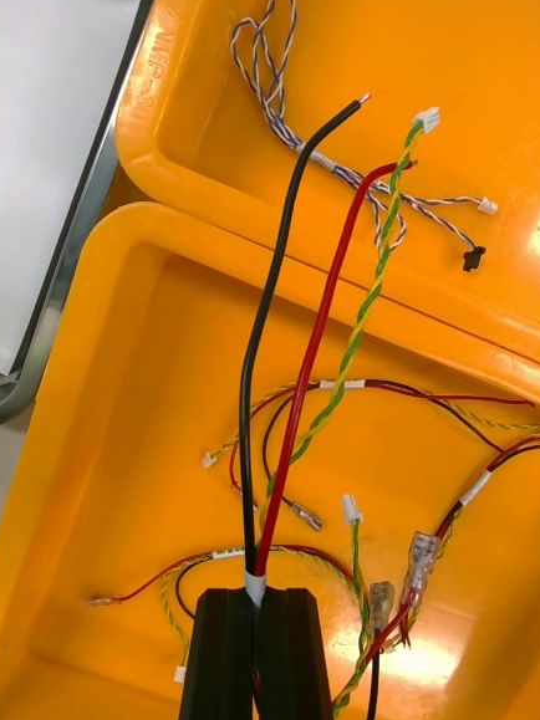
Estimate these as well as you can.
### How far does the camera sit from the surface at (4, 493)? Round it.
Maybe 0.28 m.

### How far does the camera sit from the surface at (15, 435)? Round it.
Maybe 0.27 m.

### How far does the camera sit from the surface at (182, 473)? Round it.
Maybe 0.28 m.

### How far does the camera sit from the surface at (214, 294)? Round it.
Maybe 0.26 m.

### How far does the camera sit from the surface at (315, 379)? Round it.
Maybe 0.27 m.

